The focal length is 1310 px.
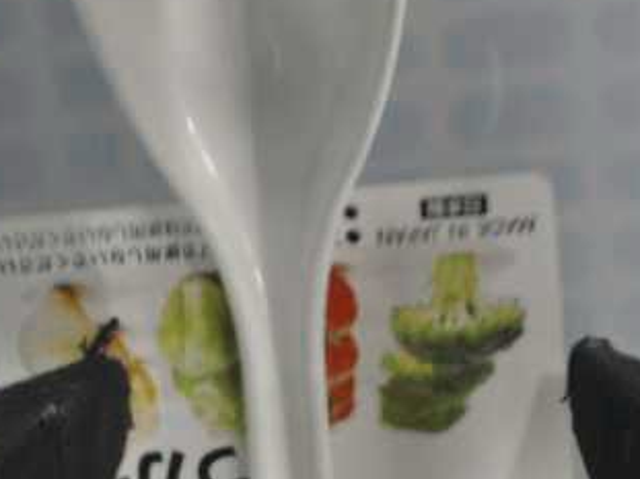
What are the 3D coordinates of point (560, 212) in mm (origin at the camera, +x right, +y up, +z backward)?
(32, 4, -175)

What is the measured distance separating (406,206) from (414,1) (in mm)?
27

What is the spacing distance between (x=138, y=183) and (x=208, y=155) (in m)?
0.013

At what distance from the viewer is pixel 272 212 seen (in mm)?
171

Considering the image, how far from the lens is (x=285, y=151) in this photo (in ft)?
0.555

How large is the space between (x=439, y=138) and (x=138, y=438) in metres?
0.058

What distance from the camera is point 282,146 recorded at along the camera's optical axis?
0.169m

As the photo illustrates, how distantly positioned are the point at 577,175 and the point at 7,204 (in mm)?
76

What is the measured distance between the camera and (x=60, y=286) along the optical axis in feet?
0.587

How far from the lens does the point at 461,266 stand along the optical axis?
17.6cm

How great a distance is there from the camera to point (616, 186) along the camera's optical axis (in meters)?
0.175

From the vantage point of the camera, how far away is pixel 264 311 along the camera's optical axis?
0.173m

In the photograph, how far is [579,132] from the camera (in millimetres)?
174

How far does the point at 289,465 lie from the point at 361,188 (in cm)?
3.9

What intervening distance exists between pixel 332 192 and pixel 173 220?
0.024 metres

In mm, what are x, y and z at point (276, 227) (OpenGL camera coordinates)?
(-6, 2, -171)

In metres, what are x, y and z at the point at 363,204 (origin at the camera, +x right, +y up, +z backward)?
(0.006, 0.005, -0.176)

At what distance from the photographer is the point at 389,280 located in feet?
0.581
